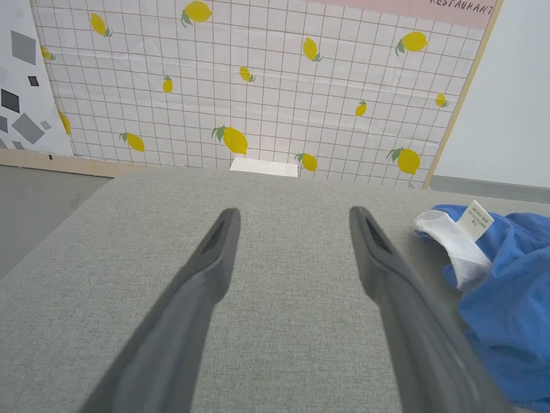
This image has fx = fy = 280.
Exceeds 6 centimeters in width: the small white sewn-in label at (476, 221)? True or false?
false
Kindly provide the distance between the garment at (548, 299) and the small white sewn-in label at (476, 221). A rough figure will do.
7 centimeters
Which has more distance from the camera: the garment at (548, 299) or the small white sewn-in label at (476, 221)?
the small white sewn-in label
